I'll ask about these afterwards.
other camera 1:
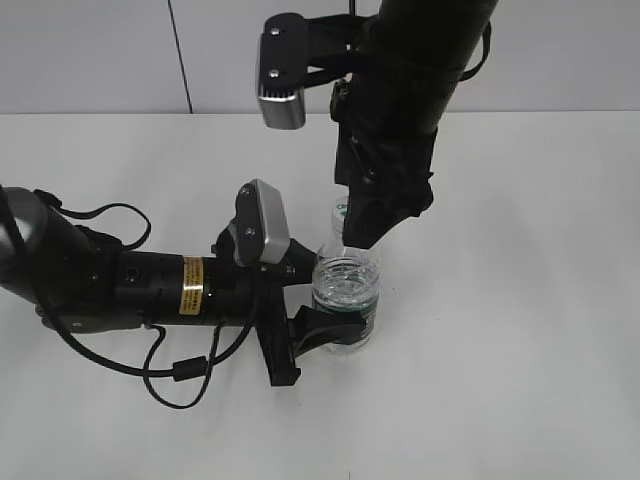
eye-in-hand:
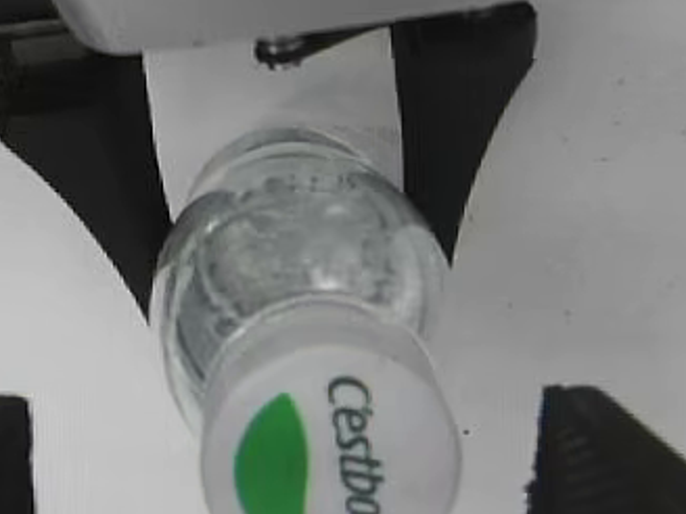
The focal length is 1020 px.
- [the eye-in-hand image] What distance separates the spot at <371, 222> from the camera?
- 17.6 centimetres
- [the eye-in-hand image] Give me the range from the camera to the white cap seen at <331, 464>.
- 12.2 centimetres
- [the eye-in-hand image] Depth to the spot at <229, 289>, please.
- 16.8 centimetres
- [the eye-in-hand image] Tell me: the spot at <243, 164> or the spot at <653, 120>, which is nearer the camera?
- the spot at <243, 164>
